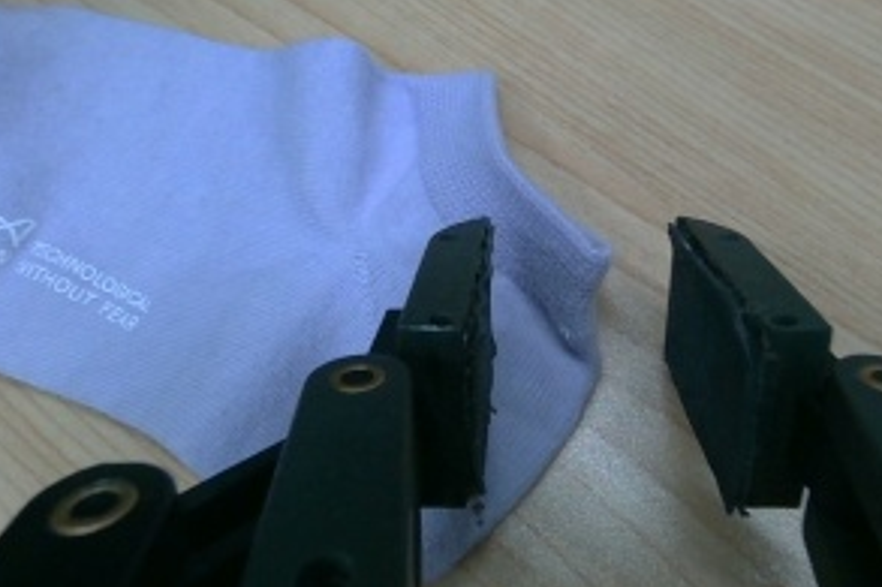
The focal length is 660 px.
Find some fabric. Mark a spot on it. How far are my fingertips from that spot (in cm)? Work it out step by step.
Where the fingertips would meet: at (577, 269), depth: about 11.2 cm
Fabric: at (173, 194), depth: about 13.2 cm
Ahead = object depth - fingertip depth = 13.2 - 11.2 = 2.0 cm
Right of the fingertips: about -8.0 cm
Down from the fingertips: about -1.4 cm
Distance = sqrt(ahead^2 + right^2 + down^2) = sqrt(2.0^2 + (-8.0)^2 + (-1.4)^2) = 8.4 cm
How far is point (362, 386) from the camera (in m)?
0.067
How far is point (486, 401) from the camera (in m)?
0.083
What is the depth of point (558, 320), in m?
0.103
